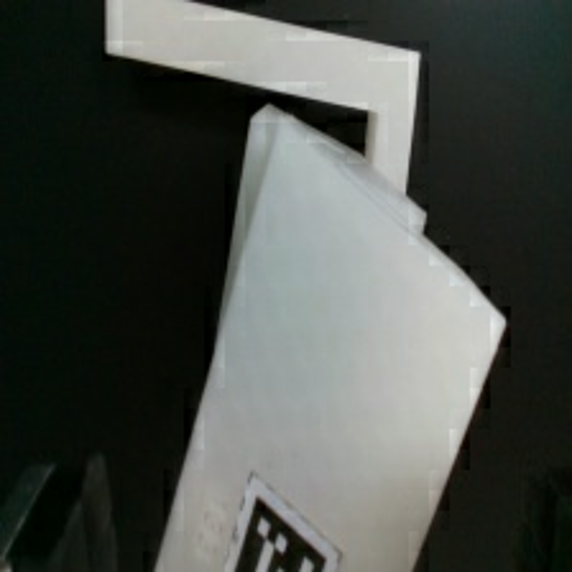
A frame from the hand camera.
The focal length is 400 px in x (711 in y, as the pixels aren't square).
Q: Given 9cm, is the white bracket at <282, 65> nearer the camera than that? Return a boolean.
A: False
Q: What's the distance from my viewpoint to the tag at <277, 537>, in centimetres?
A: 10.3cm.
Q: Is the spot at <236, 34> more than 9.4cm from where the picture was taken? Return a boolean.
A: True
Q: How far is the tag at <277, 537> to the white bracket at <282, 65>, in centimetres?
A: 15.7cm.
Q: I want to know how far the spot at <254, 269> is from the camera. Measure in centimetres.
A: 9.5cm.
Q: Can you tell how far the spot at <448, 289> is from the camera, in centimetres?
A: 9.3cm.
